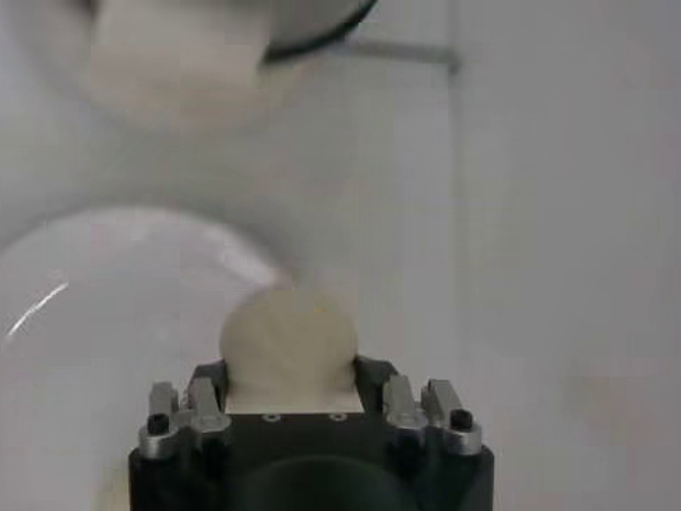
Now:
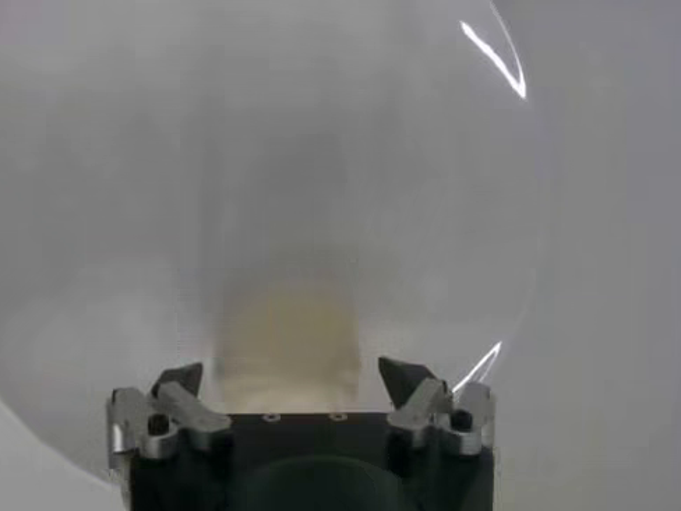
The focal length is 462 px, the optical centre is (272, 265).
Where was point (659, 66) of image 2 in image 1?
[408, 297]
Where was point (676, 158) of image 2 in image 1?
[426, 353]
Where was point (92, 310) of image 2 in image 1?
[14, 477]
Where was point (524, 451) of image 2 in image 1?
out of view
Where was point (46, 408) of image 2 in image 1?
out of view
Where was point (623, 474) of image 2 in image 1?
out of view
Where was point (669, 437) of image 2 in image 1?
out of view
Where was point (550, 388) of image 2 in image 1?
out of view
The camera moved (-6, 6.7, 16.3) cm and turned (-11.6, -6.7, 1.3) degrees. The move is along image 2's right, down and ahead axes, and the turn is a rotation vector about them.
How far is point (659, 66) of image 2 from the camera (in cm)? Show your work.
Match in image 1: (408, 297)
Lens distortion: small
Without the rotation = (408, 297) rotated by (11.6, 6.7, -1.3) degrees = (470, 198)
Parallax in x = 470 − 659 = -189 px
Pixels from centre = 470 − 272 = 198 px
Depth = (focal length × move right − pixels from centre × move ahead) ÷ parallax = (462 × (-6) − 198 × 16.3) ÷ (-189) = (-2772 − 3227.4) ÷ (-189) = -5999.4 ÷ (-189) = 31.7 cm
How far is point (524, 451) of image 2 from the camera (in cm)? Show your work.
Match in image 1: out of view, so can't triangulate
Estimated depth ≈ 31.2 cm
